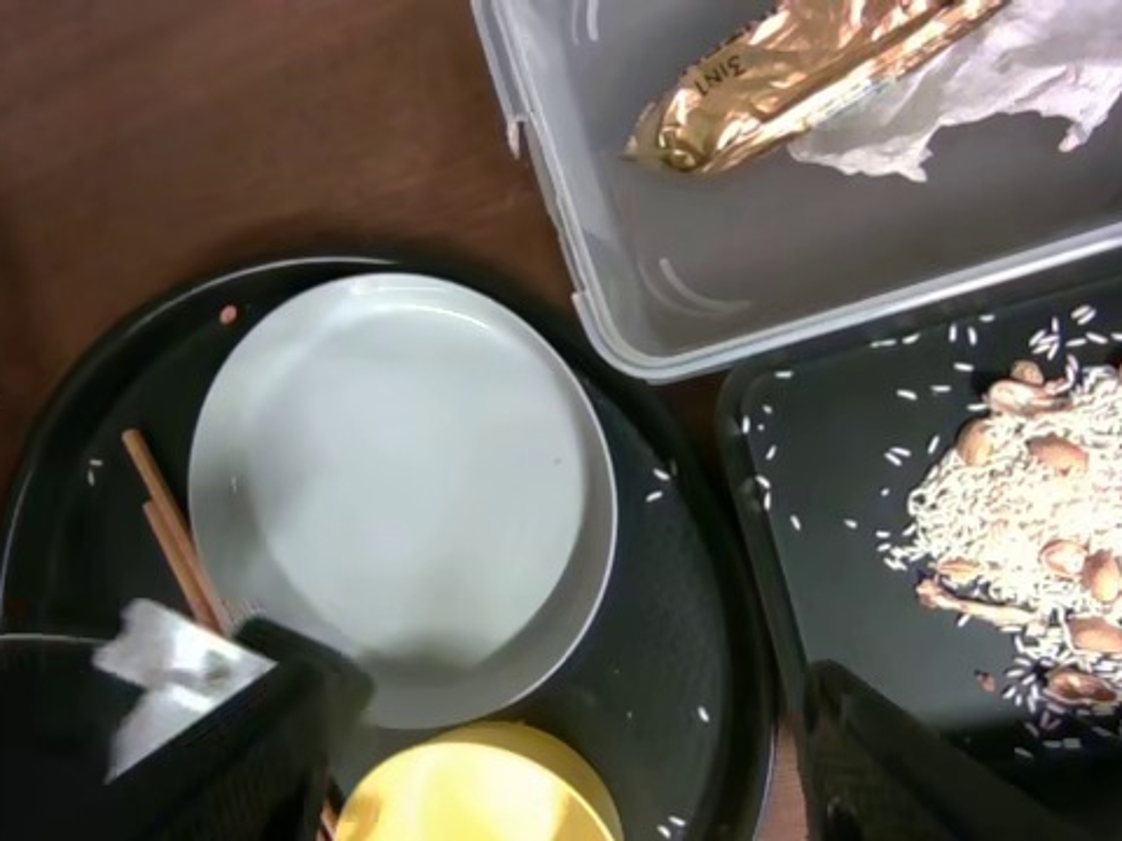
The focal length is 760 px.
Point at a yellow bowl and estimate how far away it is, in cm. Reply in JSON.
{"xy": [489, 783], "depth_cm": 32.3}
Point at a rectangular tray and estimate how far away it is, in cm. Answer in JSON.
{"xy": [744, 260], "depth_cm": 29.0}
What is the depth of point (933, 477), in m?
0.280
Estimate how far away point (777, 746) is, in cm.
29.2
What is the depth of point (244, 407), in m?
0.328
